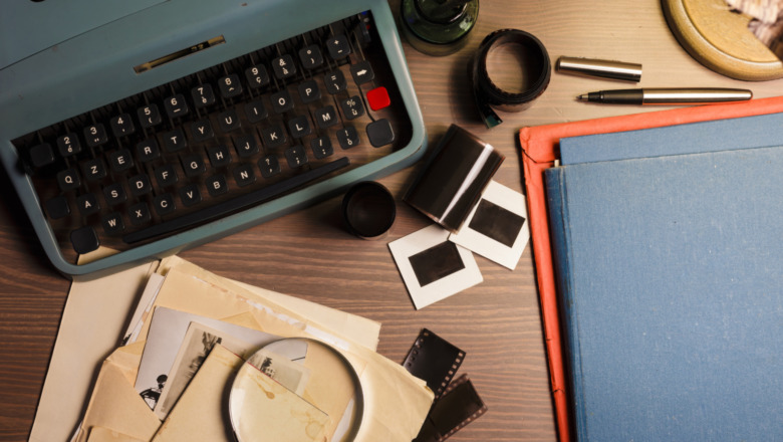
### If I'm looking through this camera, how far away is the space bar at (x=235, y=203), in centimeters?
48.0 cm

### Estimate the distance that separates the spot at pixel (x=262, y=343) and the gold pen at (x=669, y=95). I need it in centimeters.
32.6 cm

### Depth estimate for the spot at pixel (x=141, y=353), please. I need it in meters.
0.483 m

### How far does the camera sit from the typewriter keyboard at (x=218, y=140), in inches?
19.7 in

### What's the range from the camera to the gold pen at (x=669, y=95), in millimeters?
486 mm

